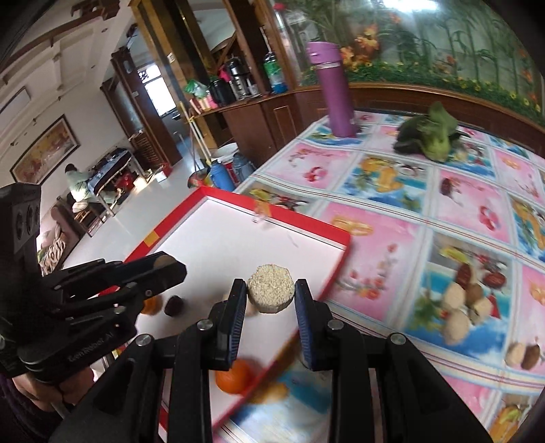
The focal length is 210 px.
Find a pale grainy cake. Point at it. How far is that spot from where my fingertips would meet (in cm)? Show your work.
Where the fingertips would meet: pixel (271, 288), depth ≈ 12.9 cm
Pale grainy cake: pixel (271, 288), depth ≈ 11.7 cm
Ahead = object depth - fingertip depth = 11.7 - 12.9 = -1.2 cm
Right of the fingertips ≈ 0.0 cm
Down from the fingertips ≈ -0.3 cm
Total distance = sqrt(ahead^2 + right^2 + down^2) = sqrt((-1.2)^2 + 0.0^2 + (-0.3)^2) = 1.2 cm
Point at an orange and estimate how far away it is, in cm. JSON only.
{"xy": [235, 377], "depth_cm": 12.9}
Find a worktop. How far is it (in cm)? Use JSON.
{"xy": [375, 273], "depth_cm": 18.8}
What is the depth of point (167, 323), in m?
0.20
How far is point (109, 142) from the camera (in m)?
3.34
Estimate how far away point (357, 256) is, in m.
0.21
